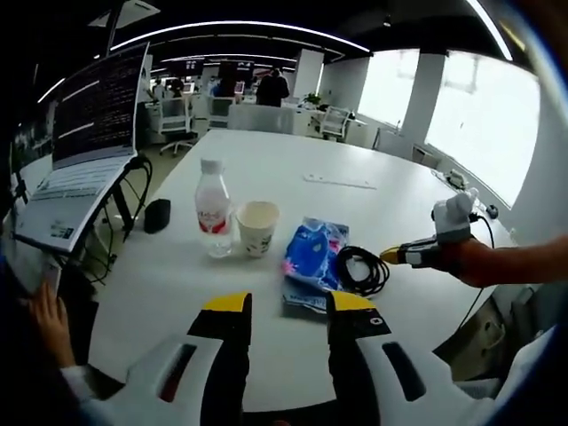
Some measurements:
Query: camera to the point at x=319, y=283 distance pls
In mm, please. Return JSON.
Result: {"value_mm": 274}
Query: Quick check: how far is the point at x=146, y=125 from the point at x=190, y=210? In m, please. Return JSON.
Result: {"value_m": 3.314}
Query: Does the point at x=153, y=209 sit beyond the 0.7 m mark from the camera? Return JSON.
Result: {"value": false}
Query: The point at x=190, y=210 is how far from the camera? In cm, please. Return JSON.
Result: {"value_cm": 38.8}
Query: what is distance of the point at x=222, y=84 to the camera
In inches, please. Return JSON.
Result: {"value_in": 101.2}
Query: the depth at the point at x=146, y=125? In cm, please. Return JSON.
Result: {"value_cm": 230.1}
